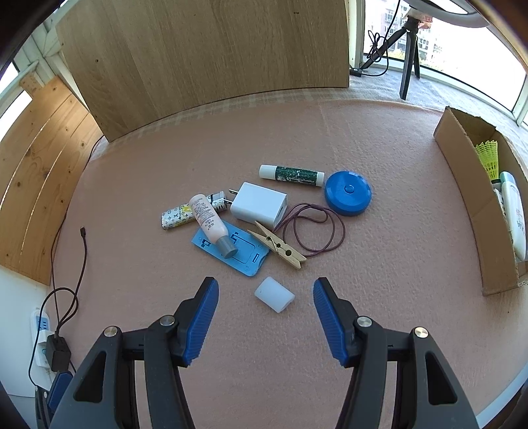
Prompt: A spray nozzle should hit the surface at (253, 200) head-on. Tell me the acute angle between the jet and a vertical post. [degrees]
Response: 2 degrees

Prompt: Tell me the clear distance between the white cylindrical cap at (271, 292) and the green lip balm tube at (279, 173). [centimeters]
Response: 10.3 centimetres

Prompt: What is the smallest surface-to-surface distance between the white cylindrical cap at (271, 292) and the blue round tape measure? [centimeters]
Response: 8.7 centimetres

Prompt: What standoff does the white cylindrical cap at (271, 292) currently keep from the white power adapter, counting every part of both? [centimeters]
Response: 4.4 centimetres

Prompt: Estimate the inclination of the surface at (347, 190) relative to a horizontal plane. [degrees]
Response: 1 degree

